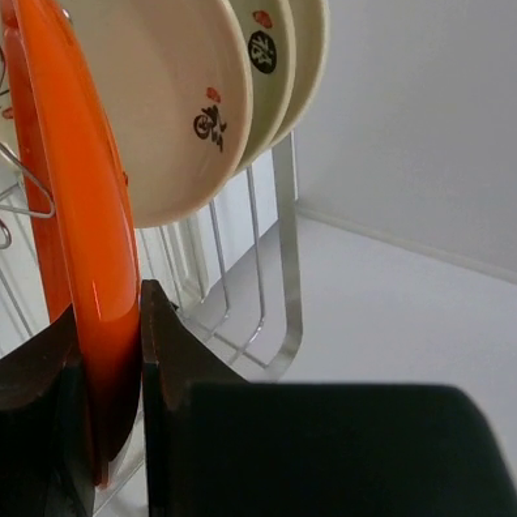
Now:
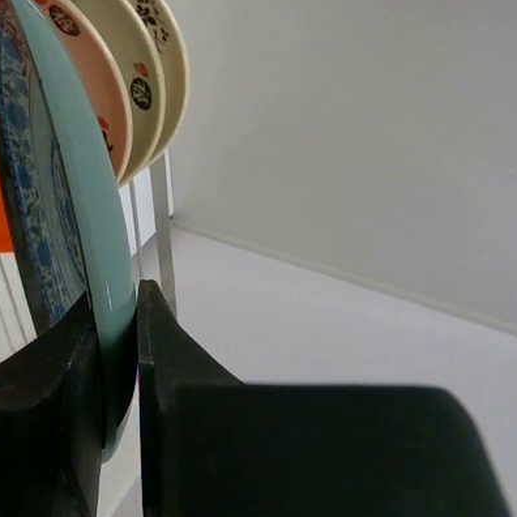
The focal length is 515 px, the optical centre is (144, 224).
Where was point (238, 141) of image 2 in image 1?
[379, 114]
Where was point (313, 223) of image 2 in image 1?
[477, 213]
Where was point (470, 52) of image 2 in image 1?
out of view
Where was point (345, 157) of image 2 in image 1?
out of view
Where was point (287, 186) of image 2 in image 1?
[443, 167]
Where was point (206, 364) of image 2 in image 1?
on the gripper
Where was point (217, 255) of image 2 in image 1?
[349, 248]
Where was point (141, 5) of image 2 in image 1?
out of view
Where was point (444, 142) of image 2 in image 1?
out of view
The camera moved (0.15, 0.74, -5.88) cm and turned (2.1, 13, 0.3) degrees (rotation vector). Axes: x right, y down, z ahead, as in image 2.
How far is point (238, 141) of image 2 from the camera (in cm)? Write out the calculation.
Match in image 1: (379, 114)
Lens distortion: small
With the camera's turn undone = (379, 114) rotated by (-2.1, -13, -0.3) degrees = (247, 140)
Shift in x = 247 − 238 = 9 px, too small to triangulate
Depth by eye ≈ 59.7 cm
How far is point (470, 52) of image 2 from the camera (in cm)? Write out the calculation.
Match in image 1: out of view, so can't triangulate
Depth by eye ≈ 41.9 cm
